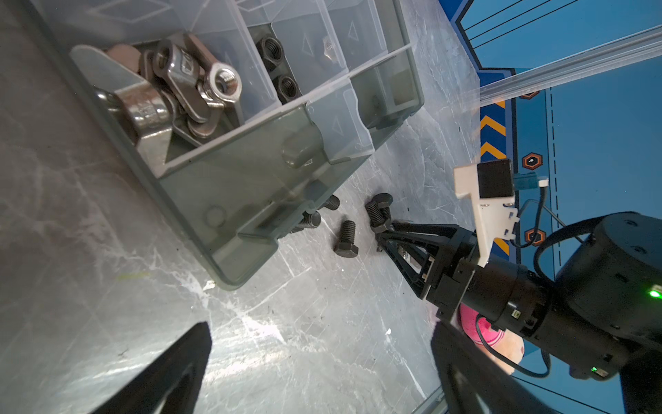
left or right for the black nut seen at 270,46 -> left
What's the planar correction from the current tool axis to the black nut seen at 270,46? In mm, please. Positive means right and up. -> (-39, 109)
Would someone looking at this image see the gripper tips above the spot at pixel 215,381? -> yes
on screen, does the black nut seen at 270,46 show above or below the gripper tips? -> above
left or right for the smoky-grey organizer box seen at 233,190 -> left
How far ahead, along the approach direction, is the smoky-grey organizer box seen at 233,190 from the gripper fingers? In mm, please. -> 95
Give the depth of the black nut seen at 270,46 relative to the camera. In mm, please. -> 185
